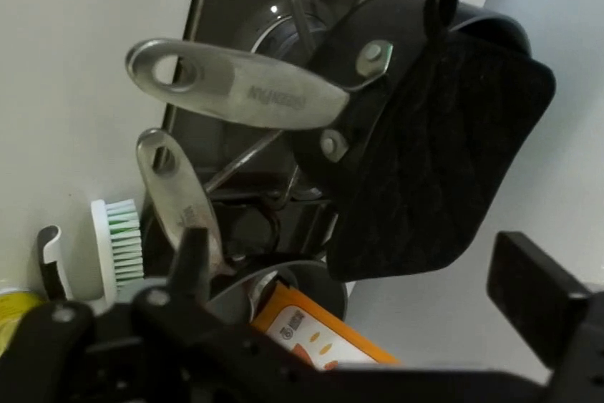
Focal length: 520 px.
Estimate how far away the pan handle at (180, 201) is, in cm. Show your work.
True size ~ 2.7 cm
Endpoints: (155, 213), (204, 191)
Apparent size = sqrt((204 - 155)**2 + (213 - 191)**2) = 54 px
Distance = focal length * true size / apparent size = 520 * 2.7 / 54 = 26.0 cm
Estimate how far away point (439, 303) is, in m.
0.572
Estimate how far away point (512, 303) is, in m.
0.148
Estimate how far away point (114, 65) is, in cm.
32.2
